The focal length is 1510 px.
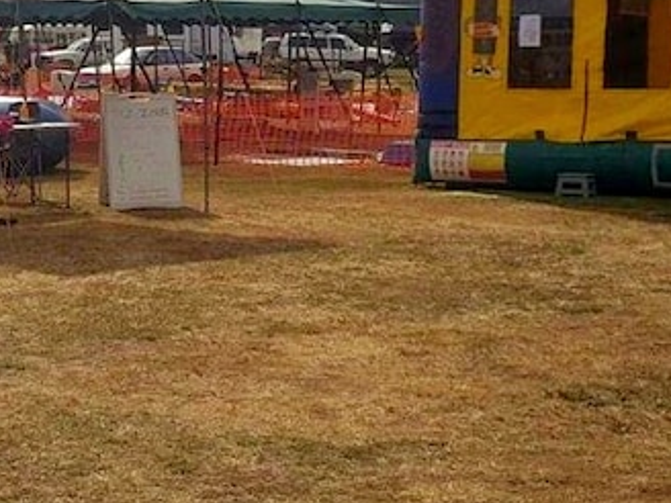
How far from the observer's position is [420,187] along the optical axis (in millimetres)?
15156

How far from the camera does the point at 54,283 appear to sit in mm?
9137

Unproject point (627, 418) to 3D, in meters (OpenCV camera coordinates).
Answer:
(1.17, 0.67, 6.25)

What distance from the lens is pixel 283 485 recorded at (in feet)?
17.3

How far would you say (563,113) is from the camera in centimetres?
1461

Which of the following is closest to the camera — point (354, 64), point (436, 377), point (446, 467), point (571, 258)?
point (446, 467)

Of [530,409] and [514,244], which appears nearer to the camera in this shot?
[530,409]

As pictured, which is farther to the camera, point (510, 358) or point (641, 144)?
point (641, 144)

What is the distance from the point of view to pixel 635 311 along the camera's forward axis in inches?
332

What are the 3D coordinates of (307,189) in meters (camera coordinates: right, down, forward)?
(-0.27, -0.62, 14.89)

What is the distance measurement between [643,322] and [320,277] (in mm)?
2163

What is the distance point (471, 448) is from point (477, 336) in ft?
6.55

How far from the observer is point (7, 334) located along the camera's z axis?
764cm

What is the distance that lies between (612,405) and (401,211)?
664 cm

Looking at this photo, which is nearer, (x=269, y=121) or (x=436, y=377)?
(x=436, y=377)

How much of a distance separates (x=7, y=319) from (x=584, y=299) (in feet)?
10.7

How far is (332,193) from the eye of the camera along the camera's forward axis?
572 inches

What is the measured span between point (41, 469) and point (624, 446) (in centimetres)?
218

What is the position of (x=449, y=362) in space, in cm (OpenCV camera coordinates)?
(52, 52, 714)

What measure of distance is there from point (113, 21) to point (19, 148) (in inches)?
471

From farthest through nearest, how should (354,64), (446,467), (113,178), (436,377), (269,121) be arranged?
(354,64), (269,121), (113,178), (436,377), (446,467)

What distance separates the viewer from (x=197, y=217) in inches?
489

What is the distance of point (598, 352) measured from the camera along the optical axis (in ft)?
24.3
